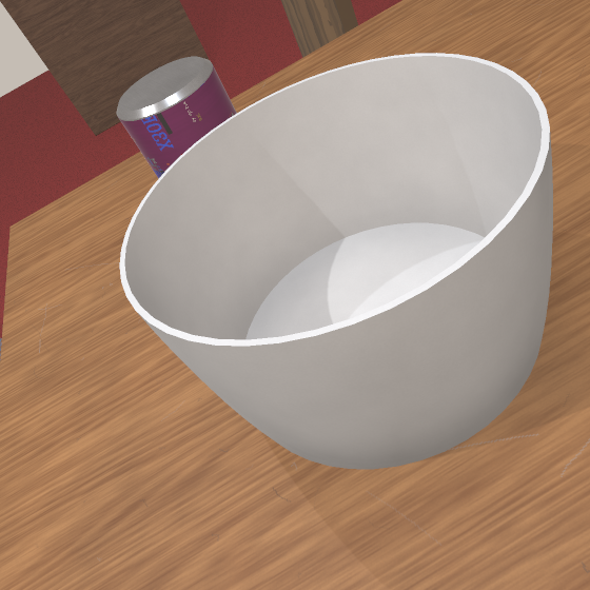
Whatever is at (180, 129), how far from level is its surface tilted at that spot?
90°
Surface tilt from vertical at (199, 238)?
3°
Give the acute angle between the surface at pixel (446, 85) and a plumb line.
1°
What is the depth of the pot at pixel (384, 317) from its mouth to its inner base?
10.3cm
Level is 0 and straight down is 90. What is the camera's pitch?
41°
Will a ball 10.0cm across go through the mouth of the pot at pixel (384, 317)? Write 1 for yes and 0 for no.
1
